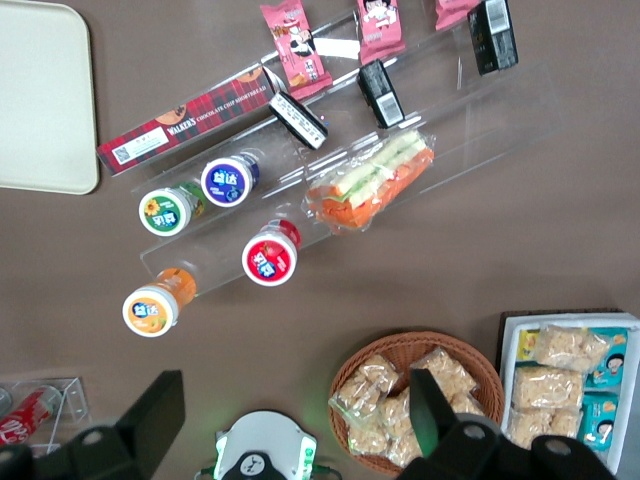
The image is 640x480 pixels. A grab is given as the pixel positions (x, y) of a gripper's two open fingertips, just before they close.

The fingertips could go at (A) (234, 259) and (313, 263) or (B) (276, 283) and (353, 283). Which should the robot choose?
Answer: A

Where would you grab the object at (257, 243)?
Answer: [[241, 236], [304, 265]]

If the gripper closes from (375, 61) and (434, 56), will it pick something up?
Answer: No

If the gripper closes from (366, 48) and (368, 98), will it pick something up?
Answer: No

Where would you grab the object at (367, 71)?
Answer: [[359, 108], [398, 86]]

